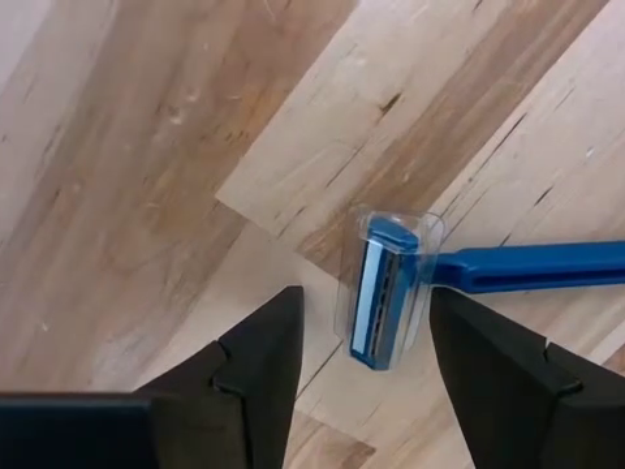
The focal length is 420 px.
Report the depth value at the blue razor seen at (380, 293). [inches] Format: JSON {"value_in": 3.8}
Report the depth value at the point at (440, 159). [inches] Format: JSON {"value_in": 4.0}
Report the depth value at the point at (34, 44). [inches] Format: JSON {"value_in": 3.2}
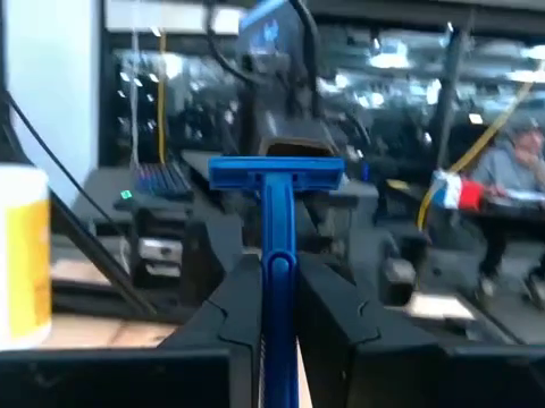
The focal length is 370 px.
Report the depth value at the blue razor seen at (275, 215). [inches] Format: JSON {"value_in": 4.0}
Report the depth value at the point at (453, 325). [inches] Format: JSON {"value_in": 23.7}
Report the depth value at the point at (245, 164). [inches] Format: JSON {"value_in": 4.3}
